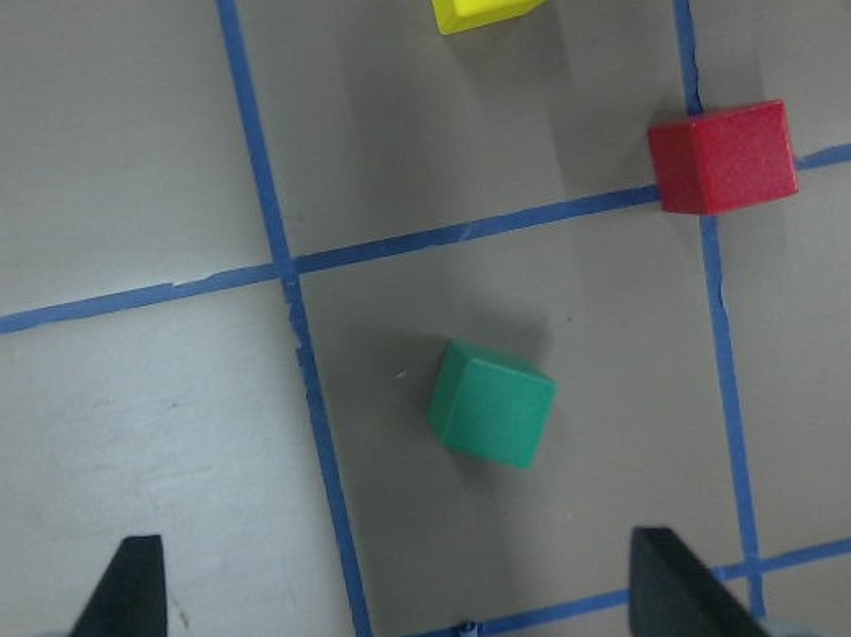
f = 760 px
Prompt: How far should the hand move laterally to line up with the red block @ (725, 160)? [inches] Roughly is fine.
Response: Roughly 7 in right.

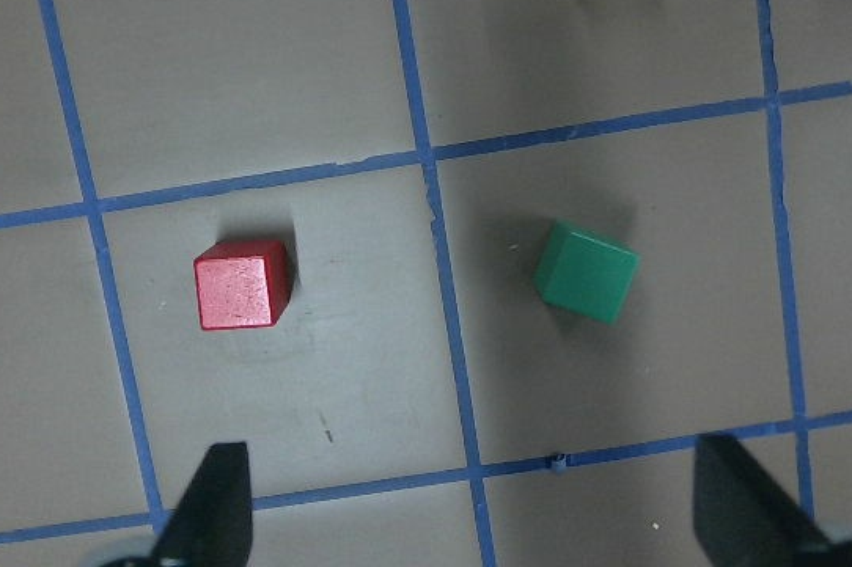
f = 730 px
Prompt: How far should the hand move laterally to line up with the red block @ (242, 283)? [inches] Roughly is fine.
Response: Roughly 5 in left.

